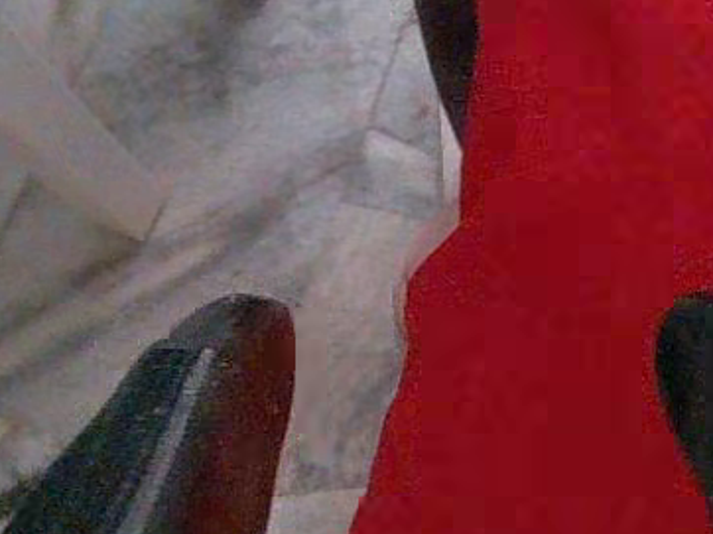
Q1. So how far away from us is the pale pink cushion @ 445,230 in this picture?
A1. Not found

Q2. Where in the image do you see the marble floor, and how far from the camera (in inches)?
A2. 188,158, 30.8 inches

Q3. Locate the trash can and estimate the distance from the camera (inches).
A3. Not in the image

Q4. Tell me the distance between the camera and the spot at 710,200.
A4. 9.2 inches

Q5. Find the depth of the spot at 479,290.
A5. 12.4 inches

